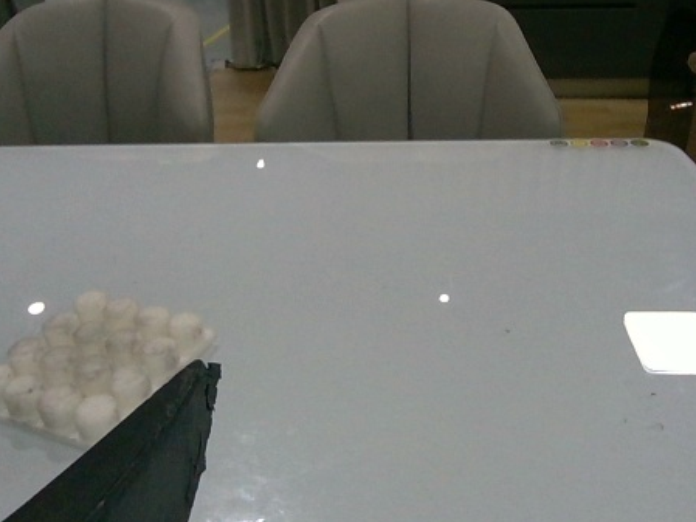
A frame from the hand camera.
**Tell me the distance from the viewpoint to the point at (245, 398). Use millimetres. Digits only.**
465

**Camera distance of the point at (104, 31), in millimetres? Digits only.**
1002

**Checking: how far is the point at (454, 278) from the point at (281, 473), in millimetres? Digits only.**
260

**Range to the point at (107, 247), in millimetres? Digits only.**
666

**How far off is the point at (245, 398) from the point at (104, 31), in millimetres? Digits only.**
782

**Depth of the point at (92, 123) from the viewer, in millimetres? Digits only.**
1032

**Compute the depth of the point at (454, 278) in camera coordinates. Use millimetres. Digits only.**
587

